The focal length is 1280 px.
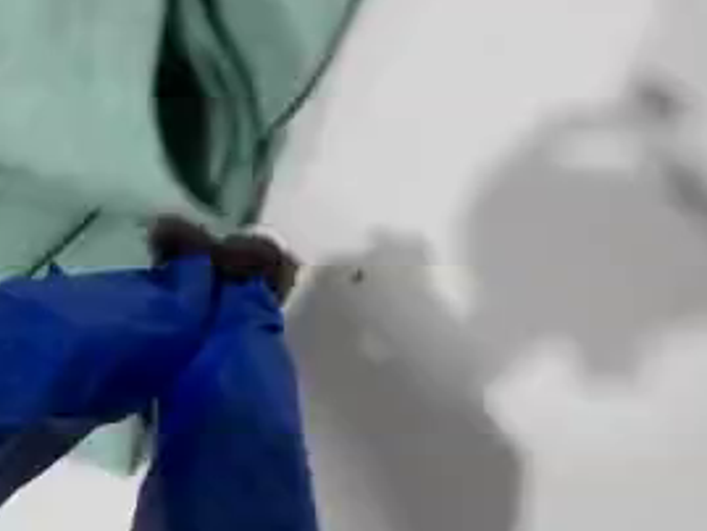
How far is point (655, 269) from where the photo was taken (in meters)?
0.31

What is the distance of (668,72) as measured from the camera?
31.6cm

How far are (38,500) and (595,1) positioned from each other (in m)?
0.19

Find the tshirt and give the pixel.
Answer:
[35,35]

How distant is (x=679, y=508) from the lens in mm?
310

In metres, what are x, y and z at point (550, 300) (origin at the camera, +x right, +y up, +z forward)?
(0.046, -0.009, 0.315)

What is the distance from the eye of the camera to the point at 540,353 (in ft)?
1.04

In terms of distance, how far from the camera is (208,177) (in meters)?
0.32

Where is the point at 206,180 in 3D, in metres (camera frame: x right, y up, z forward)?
(-0.036, 0.021, 0.316)

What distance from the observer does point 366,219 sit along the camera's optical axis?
1.068 ft

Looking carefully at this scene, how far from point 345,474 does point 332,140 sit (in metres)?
0.08

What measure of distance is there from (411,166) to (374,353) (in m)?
0.05

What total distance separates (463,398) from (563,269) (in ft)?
0.13

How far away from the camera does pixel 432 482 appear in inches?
12.53

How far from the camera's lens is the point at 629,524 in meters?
0.31
